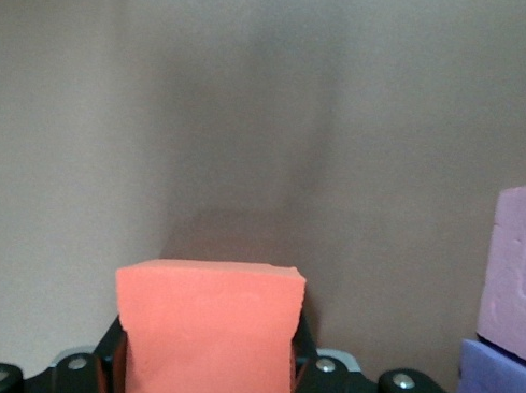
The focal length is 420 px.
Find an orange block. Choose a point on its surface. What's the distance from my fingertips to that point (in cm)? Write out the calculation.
Where the fingertips would meet: pixel (212, 340), depth ~ 16.4 cm
Orange block: pixel (210, 325), depth ~ 12.8 cm
Ahead = object depth - fingertip depth = 12.8 - 16.4 = -3.6 cm
Right of the fingertips ~ 0.2 cm
Down from the fingertips ~ -1.8 cm
Distance = sqrt(ahead**2 + right**2 + down**2) = sqrt((-3.6)**2 + 0.2**2 + (-1.8)**2) = 4.0 cm
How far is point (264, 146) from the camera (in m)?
0.192
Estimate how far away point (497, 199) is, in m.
0.182
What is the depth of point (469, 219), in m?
0.182
